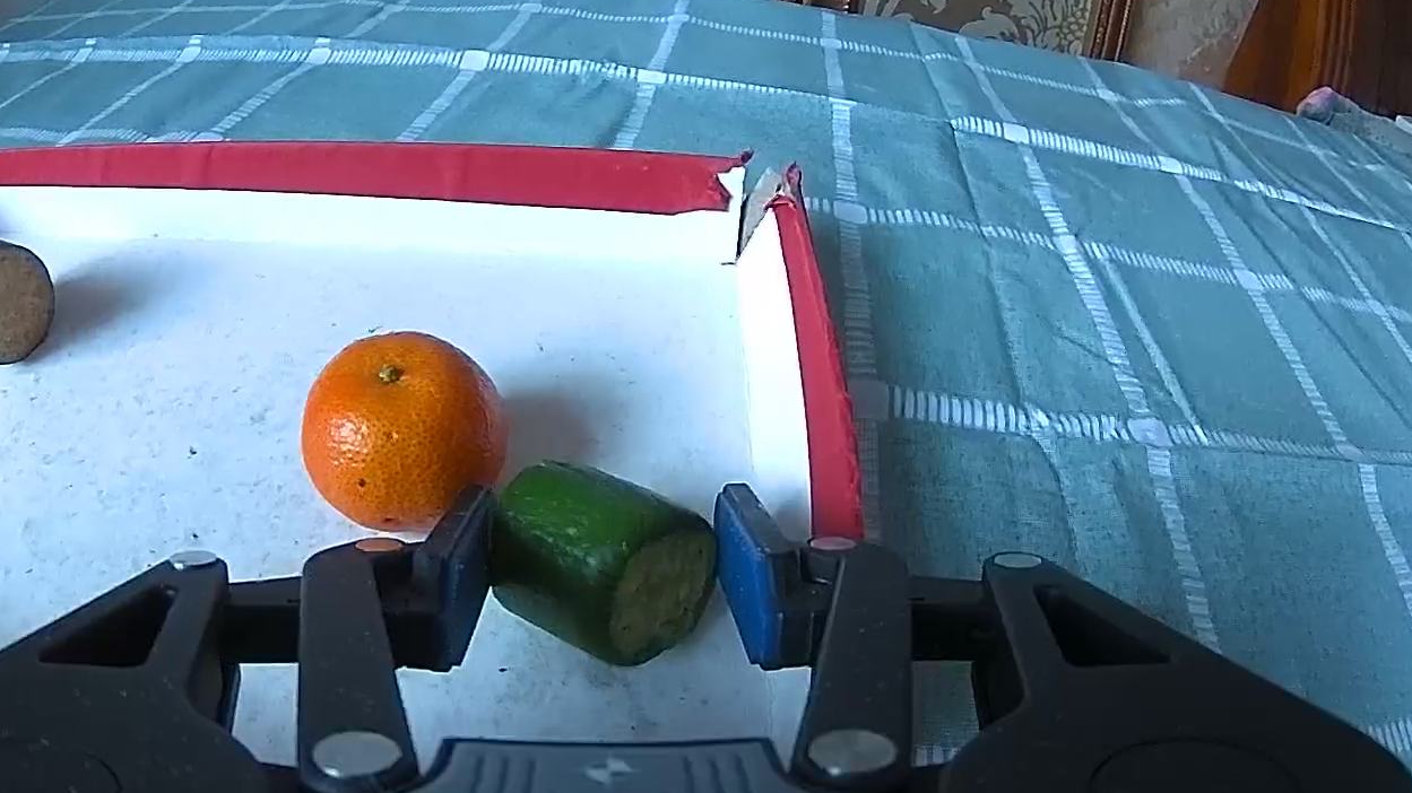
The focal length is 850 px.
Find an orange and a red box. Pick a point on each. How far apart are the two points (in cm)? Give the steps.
Orange: pixel (400, 427), depth ≈ 15.6 cm
Red box: pixel (824, 341), depth ≈ 17.9 cm
Difference across the image ≈ 8.7 cm
Depth difference = 17.9 − 15.6 = 2.3 cm
Straight-line distance = √(difference across the image² + depth difference²) = √(8.7² + 2.3²) = 9.0 cm
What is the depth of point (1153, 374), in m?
0.22
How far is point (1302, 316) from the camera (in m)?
0.25
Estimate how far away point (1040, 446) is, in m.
0.20
